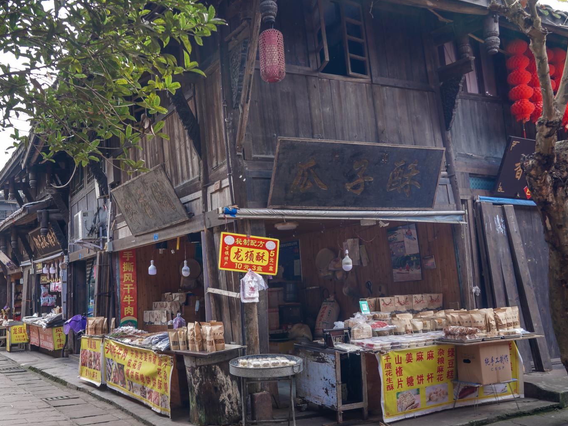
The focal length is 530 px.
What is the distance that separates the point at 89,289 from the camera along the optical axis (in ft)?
44.8

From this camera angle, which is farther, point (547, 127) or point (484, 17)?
point (484, 17)

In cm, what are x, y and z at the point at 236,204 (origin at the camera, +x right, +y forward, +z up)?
(-66, 719, 12)

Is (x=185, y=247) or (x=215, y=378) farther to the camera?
(x=185, y=247)

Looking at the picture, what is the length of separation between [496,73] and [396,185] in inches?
162

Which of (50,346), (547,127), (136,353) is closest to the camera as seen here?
(547,127)

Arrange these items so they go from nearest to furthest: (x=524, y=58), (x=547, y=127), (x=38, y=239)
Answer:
(x=547, y=127) → (x=524, y=58) → (x=38, y=239)

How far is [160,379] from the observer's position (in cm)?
728

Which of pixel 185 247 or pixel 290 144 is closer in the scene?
pixel 290 144

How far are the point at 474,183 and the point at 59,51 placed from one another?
24.7ft

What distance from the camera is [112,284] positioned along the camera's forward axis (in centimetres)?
1167

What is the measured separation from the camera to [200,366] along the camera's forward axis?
6.60 m

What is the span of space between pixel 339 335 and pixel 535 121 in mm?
6600

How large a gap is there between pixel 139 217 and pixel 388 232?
476cm

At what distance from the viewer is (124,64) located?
518 cm

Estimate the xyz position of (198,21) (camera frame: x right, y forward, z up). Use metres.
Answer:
(-0.77, 4.69, 1.72)

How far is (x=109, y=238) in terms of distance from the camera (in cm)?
1181

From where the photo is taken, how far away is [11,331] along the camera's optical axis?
53.1 ft

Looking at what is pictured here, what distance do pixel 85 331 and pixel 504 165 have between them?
339 inches

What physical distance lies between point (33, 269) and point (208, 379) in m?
14.3

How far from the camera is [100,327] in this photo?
32.4ft

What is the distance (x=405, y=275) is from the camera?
9.88m

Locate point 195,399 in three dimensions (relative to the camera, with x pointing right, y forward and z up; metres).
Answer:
(-1.12, 6.66, -2.37)
